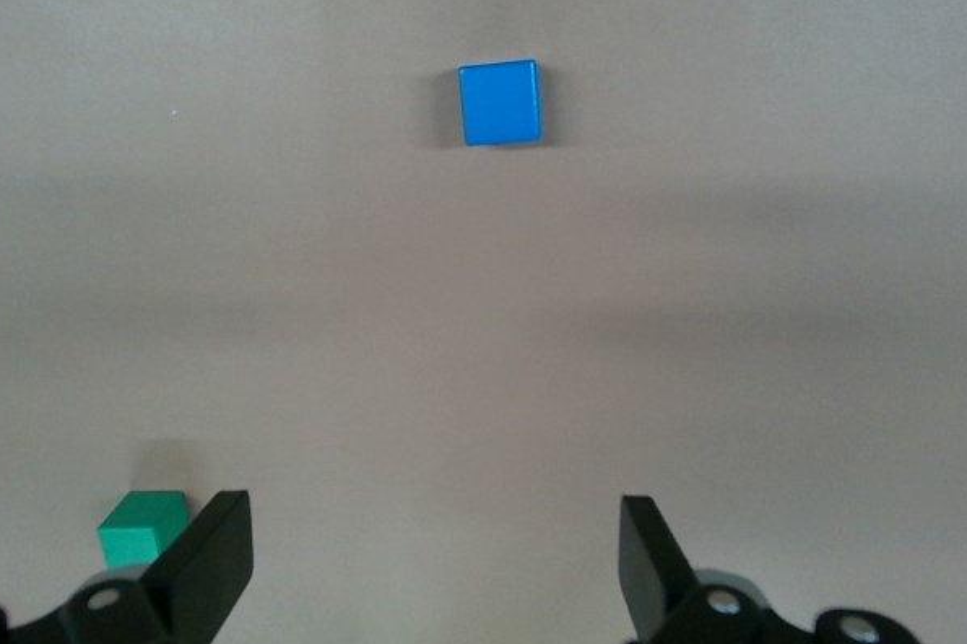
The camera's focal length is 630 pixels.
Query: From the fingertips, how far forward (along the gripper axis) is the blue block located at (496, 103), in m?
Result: 0.254 m.
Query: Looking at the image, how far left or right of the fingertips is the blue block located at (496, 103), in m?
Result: It's 0.021 m to the right.
